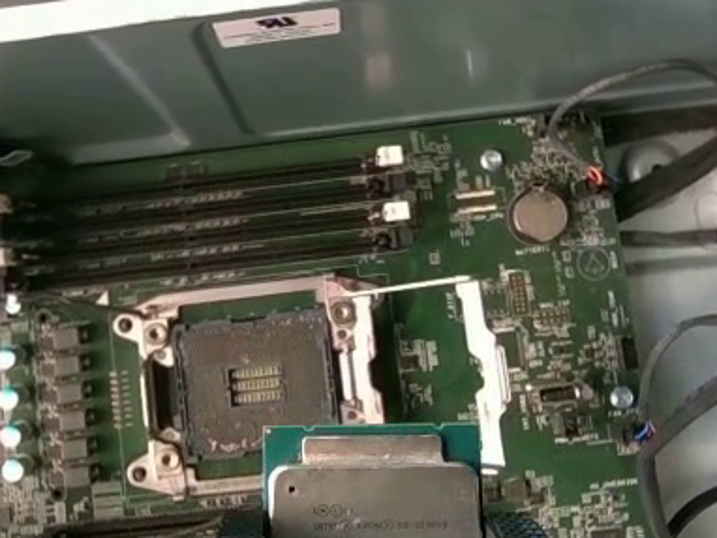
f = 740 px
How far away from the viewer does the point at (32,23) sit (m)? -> Approximately 0.136 m.
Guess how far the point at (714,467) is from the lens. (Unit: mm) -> Approximately 290 mm.
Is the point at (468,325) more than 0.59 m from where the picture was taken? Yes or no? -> No.
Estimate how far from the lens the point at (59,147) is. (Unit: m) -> Approximately 0.261 m.
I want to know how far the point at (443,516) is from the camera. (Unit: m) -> Approximately 0.146 m.
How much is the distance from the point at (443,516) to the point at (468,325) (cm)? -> Approximately 14.1 cm.
